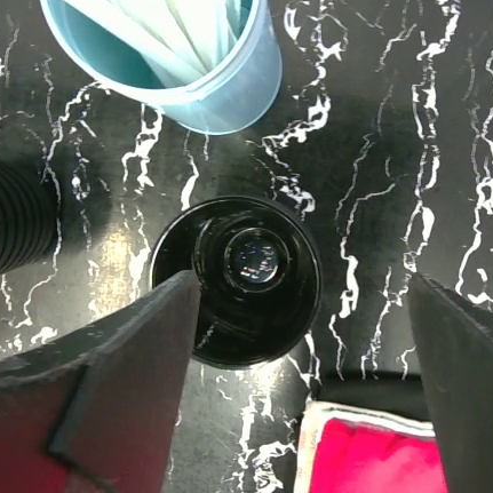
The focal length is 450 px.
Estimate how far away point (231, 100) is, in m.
0.267
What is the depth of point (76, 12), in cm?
22.5
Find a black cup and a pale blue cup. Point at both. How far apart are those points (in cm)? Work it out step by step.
Black cup: at (251, 253), depth ≈ 32.5 cm
Pale blue cup: at (223, 103), depth ≈ 26.4 cm
Gap in the image plane ≈ 9.3 cm
Depth gap = 32.5 - 26.4 = 6.1 cm
Total distance = √(gap in the image plane² + depth gap²) = √(9.3² + 6.1²) = 11.1 cm
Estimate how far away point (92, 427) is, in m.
0.075
